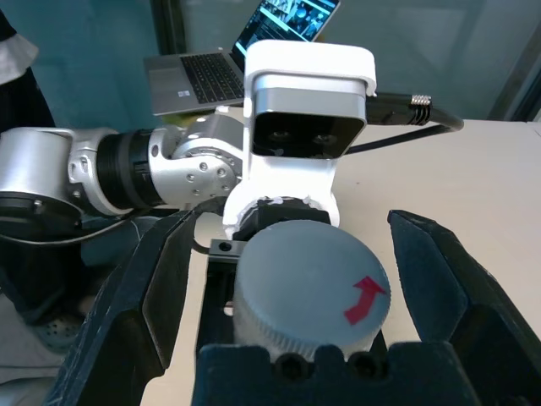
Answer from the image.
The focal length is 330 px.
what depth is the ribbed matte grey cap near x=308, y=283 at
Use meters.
~0.102 meters.
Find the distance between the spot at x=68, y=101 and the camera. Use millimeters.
~1054 millimeters.
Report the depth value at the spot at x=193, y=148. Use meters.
~0.212 meters.
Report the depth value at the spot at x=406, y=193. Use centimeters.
~46.1 centimeters.
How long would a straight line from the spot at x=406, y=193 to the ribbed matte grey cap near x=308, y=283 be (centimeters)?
~40.4 centimeters.
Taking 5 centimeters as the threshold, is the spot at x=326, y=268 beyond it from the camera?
Yes.
